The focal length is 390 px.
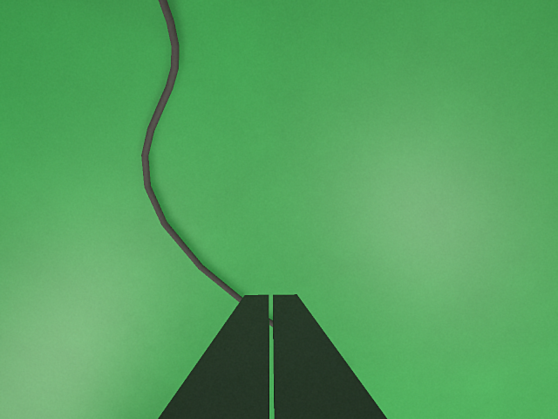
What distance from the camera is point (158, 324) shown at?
0.851ft

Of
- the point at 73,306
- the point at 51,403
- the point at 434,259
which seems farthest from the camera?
the point at 51,403

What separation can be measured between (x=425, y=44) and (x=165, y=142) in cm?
13.2

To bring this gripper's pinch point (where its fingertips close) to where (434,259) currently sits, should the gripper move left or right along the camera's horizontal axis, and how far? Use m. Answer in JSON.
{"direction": "right", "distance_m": 0.093}

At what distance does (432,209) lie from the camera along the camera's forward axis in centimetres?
21.5

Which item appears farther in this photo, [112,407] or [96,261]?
[112,407]

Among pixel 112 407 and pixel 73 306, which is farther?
pixel 112 407

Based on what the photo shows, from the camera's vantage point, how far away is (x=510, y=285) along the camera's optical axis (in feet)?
0.780

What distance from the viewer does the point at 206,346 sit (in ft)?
0.879

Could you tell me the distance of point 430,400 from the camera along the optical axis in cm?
28.8

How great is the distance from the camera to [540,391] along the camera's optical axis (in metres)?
0.281

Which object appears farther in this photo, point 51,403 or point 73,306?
point 51,403

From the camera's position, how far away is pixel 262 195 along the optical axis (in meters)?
0.213

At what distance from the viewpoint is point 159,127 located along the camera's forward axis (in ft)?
0.646

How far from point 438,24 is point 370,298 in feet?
0.510

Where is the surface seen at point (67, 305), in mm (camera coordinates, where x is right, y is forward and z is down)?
(-136, 254, 62)

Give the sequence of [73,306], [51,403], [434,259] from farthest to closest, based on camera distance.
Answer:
[51,403] → [73,306] → [434,259]

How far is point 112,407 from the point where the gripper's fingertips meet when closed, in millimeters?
264

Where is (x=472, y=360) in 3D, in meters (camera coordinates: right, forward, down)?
(0.132, 0.268, 0.103)

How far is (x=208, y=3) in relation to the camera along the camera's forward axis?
17.0 centimetres

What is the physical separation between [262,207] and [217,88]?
6.7 cm

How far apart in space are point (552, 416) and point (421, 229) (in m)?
0.203

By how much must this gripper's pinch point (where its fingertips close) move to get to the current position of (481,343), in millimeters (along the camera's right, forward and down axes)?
(136, 156, 61)

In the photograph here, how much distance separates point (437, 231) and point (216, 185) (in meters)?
0.126

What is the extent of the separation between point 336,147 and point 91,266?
163 millimetres

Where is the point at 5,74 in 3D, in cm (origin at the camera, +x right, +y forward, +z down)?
(-13.0, 18.7, -6.4)
